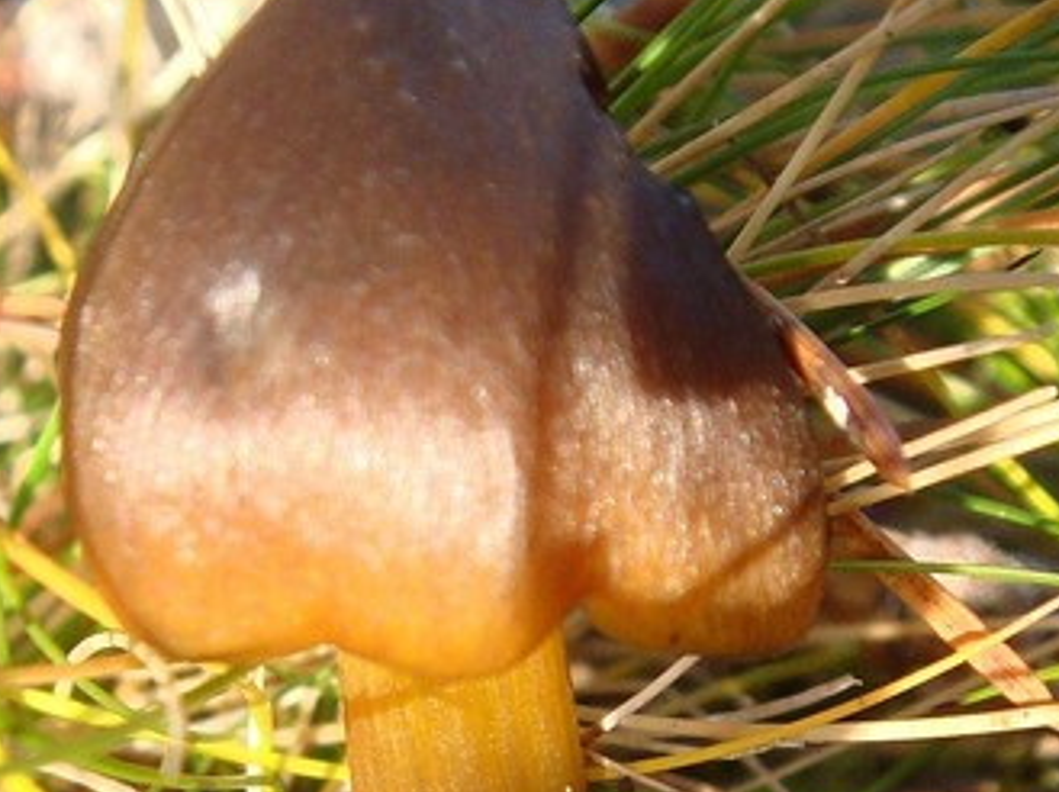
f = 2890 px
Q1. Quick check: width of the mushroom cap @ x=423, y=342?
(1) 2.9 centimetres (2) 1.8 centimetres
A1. 1

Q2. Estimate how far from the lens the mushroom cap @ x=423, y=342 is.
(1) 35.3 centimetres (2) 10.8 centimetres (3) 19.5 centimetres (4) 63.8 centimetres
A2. 2

